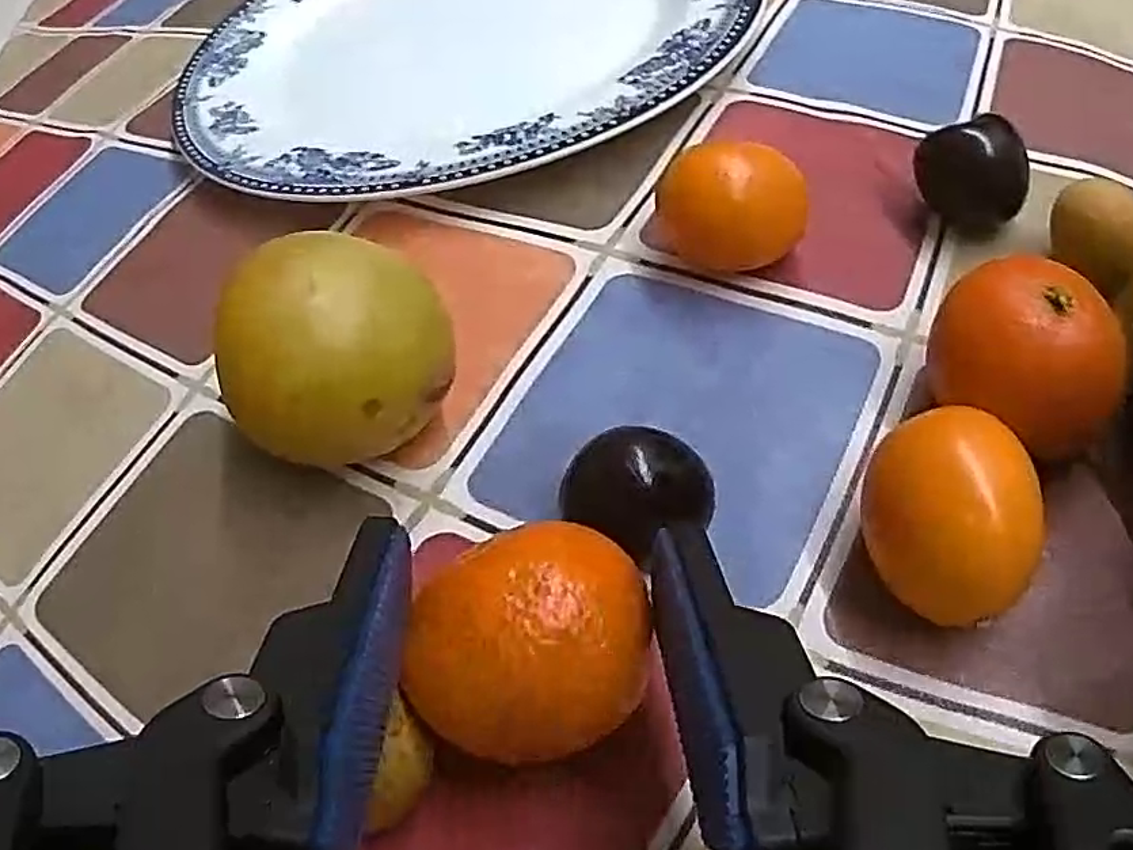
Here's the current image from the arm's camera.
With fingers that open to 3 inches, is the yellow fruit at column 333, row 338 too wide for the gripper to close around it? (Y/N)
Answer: N
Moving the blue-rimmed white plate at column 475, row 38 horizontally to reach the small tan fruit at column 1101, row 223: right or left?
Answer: right
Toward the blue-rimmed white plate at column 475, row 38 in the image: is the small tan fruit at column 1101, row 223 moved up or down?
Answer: up
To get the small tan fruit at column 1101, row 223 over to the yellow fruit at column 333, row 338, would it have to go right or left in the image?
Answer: left
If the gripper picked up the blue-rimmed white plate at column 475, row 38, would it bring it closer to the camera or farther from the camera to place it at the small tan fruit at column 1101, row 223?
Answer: closer
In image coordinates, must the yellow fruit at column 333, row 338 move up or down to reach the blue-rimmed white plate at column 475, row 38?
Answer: up
